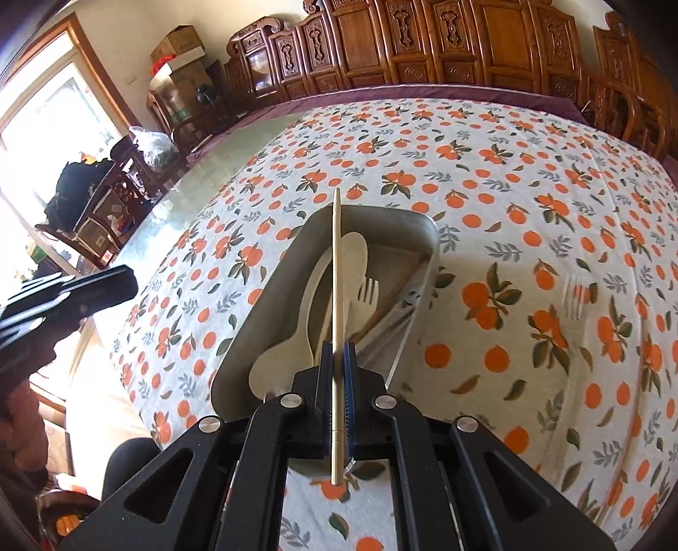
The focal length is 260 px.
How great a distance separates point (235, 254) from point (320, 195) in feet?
0.475

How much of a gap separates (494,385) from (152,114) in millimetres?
2363

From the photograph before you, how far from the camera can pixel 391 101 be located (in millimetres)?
514

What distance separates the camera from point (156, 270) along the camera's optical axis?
1.352 feet

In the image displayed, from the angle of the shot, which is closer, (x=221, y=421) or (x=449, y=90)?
(x=221, y=421)

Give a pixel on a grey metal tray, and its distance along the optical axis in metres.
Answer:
(250, 339), 0.202 metres

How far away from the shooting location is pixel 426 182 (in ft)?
0.990

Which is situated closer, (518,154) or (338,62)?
(518,154)

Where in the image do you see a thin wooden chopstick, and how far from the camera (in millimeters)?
(336, 271), 152 millimeters

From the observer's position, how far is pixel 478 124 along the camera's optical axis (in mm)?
355

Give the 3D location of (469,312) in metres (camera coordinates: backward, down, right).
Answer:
(-0.198, 0.022, 0.110)

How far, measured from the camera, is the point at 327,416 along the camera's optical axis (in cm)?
7.8

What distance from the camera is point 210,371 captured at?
246 mm

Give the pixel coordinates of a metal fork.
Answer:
(574, 293)

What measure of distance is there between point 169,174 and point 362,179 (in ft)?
5.512

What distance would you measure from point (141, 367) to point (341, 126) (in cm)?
58.1

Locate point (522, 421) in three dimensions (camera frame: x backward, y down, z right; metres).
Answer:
(-0.136, 0.098, 0.135)

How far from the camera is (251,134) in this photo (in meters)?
0.678

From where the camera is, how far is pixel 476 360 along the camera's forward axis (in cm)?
17.5

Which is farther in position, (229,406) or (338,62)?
(338,62)
